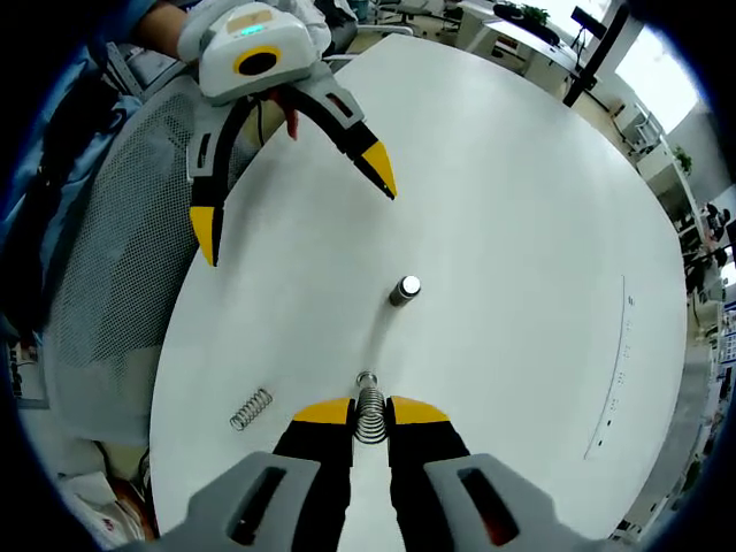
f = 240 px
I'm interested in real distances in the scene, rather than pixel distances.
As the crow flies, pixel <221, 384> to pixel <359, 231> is 8 inches.
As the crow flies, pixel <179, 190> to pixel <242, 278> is 6 inches.
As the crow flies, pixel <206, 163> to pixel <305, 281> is 5 inches.
